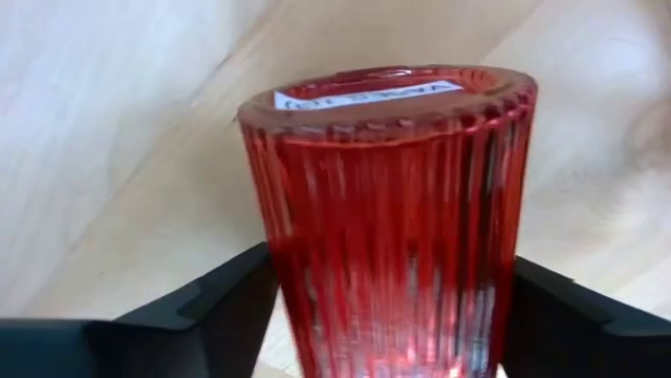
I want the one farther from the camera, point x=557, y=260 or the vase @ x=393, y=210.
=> point x=557, y=260
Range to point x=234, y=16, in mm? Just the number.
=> 72
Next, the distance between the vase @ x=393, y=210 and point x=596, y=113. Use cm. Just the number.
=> 6.9
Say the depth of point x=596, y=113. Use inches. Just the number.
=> 3.5
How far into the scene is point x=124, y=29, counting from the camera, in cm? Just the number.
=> 7.1
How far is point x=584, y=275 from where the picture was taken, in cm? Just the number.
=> 12.1
